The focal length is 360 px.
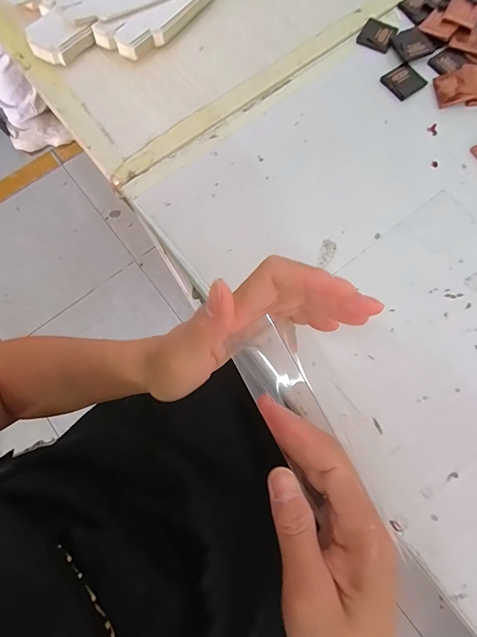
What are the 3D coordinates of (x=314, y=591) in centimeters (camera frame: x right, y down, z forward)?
(3.5, 12.5, 16.5)

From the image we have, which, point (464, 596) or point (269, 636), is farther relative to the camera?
point (269, 636)

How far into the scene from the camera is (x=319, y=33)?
388 mm

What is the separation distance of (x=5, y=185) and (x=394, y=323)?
1409mm

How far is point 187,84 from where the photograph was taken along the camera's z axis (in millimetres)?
369

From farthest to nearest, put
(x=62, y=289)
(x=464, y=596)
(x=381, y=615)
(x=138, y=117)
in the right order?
(x=62, y=289), (x=138, y=117), (x=464, y=596), (x=381, y=615)

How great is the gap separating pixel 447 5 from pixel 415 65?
0.078m

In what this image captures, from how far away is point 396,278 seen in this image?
0.310 metres

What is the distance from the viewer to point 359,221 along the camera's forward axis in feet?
1.067

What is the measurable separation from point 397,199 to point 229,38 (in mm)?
255

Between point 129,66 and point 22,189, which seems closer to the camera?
point 129,66

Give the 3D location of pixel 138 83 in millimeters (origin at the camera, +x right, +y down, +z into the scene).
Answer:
(-103, -240, 369)

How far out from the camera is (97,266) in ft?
3.895

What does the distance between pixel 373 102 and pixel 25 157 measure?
1.327 m

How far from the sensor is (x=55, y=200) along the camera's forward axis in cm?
123.1

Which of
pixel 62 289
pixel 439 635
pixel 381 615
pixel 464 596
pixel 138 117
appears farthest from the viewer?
pixel 62 289

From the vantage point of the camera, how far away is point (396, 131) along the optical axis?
351mm

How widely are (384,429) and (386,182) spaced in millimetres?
221

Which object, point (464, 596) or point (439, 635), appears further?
point (439, 635)

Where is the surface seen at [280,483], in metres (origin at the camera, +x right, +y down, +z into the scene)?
(0.022, 0.086, 0.187)

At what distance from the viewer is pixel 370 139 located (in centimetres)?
34.9

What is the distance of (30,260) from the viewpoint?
3.913ft

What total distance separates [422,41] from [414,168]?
15.1 cm
